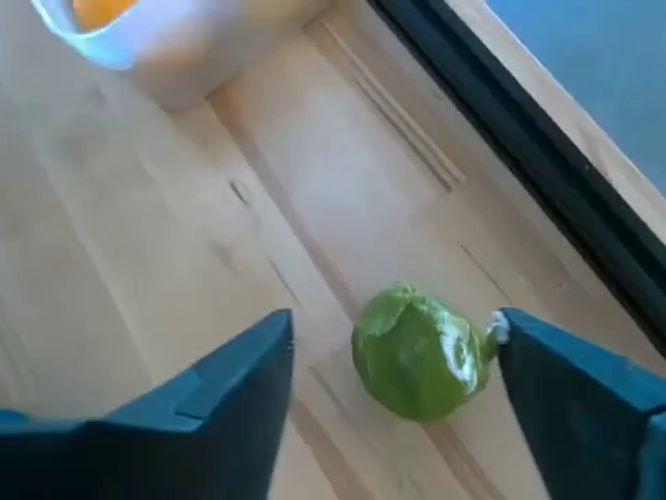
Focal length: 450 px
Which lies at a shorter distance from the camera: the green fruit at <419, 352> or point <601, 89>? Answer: the green fruit at <419, 352>
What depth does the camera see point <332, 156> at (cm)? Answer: 21 centimetres
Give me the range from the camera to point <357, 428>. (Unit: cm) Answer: 18 centimetres
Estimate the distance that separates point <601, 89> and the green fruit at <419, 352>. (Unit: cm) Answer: 15 centimetres
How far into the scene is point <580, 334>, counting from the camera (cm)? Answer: 18 centimetres
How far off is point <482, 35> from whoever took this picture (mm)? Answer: 188 millimetres
